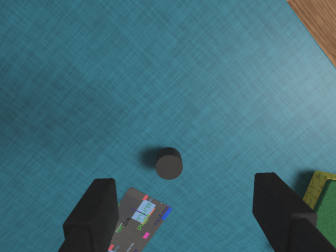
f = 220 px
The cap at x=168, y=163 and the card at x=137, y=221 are 9.0cm apart.
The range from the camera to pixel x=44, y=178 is 23.4cm.
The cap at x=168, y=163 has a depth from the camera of 21.0cm.
